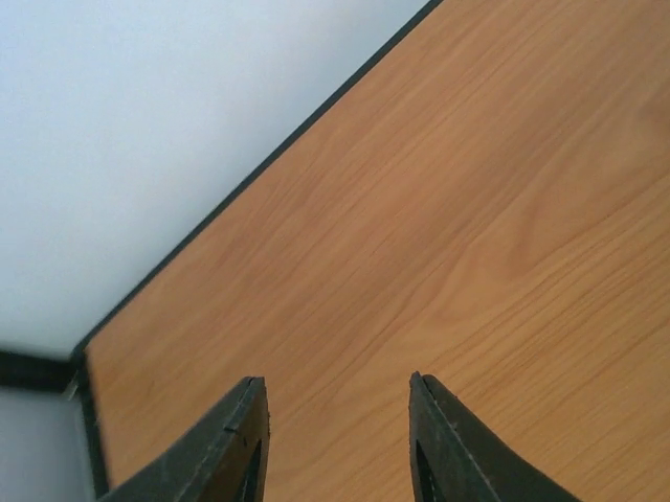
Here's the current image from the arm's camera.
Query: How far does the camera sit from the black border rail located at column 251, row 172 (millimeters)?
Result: 386 mm
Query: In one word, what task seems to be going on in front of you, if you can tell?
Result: Unclear
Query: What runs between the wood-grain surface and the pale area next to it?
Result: A thin black edge strip
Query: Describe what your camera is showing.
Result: A brown wood-grain surface with a dark edge fills most of the view, with a blurry pale area beyond it at the upper left and two black gripper fingers at the bottom.
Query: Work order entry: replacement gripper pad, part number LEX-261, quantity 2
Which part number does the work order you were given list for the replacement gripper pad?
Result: The part number listed is LEX-261.
